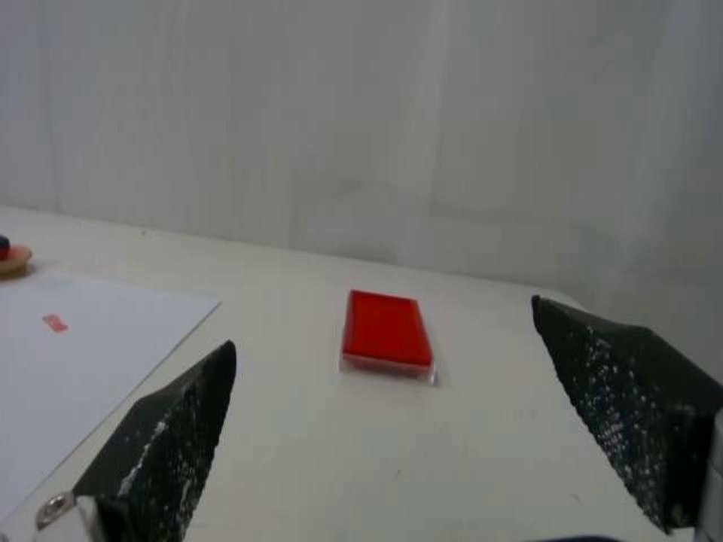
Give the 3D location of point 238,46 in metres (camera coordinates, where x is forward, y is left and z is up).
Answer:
(0.556, 0.190, 0.261)

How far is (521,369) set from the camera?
39.8cm

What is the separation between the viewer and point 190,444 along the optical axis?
0.287ft

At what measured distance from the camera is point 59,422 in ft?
0.822

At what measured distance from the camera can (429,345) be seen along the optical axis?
379 mm

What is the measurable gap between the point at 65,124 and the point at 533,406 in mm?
744

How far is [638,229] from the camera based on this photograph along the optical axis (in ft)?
1.980

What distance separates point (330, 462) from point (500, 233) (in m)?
0.476

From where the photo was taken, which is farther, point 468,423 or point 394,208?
point 394,208

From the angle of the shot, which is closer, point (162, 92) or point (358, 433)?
point (358, 433)

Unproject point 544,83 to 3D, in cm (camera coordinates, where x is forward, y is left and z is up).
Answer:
(55.7, -28.1, 21.9)

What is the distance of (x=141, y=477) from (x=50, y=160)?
737 mm

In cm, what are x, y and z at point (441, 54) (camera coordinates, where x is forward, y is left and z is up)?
(55.1, -12.0, 24.9)

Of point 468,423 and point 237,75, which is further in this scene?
point 237,75

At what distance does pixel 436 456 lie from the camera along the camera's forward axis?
273 mm

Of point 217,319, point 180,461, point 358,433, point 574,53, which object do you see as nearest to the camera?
point 180,461

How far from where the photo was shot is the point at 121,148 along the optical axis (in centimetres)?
59.7

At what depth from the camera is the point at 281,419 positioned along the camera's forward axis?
28.2 cm

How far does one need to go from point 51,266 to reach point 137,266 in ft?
0.304

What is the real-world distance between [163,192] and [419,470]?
1.825ft

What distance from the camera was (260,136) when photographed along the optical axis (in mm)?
590

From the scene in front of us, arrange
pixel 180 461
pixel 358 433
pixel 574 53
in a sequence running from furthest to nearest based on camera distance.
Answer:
pixel 574 53 → pixel 358 433 → pixel 180 461

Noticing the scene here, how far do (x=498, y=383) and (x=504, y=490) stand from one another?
0.124m
